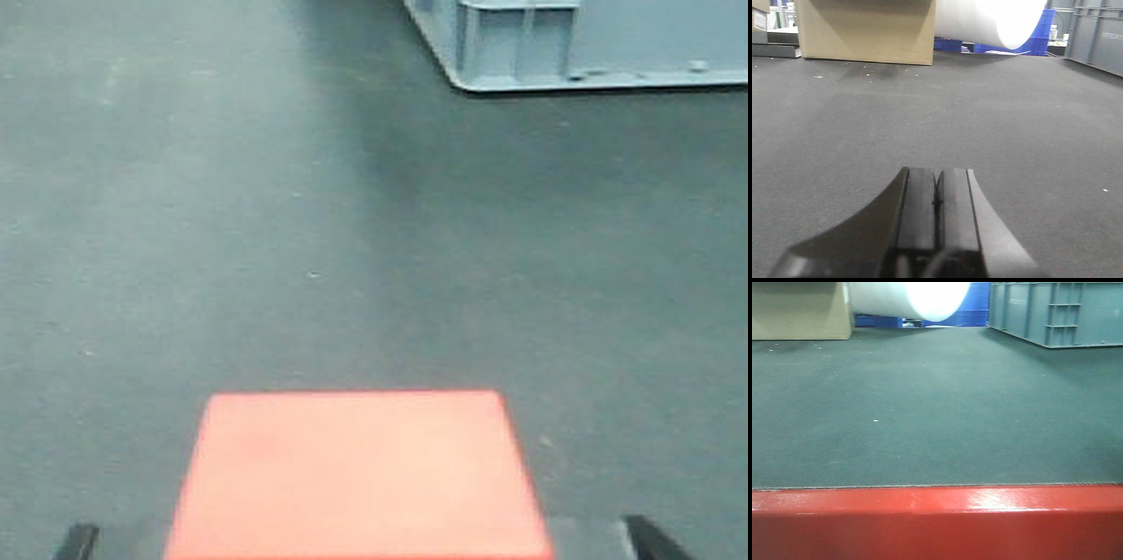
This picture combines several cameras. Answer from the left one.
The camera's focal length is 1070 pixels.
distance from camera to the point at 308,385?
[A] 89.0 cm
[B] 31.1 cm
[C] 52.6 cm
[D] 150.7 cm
[C]
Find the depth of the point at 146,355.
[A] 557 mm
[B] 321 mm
[A]
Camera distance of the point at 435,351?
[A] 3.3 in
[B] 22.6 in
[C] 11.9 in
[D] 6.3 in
[B]
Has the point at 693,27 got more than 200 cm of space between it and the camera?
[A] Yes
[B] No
[B]
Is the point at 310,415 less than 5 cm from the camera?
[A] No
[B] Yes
[A]
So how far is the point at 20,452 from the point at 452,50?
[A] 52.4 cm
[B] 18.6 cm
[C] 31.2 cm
[A]
